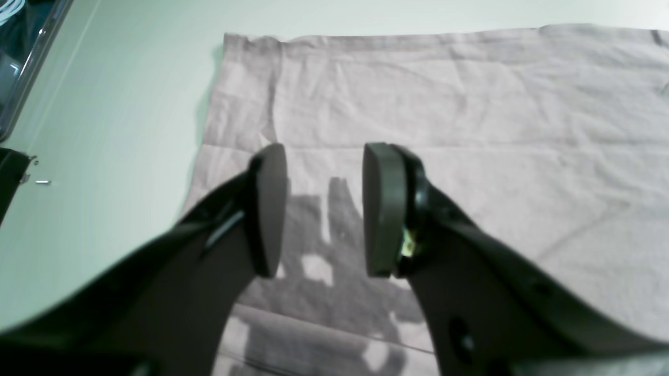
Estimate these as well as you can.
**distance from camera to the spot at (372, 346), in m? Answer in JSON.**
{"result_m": 0.189}

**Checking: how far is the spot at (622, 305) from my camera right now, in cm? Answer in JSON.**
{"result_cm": 17.2}

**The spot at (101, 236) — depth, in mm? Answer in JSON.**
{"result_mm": 255}

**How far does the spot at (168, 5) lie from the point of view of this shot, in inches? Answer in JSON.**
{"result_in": 13.4}

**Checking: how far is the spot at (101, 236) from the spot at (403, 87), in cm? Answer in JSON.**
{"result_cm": 27.6}

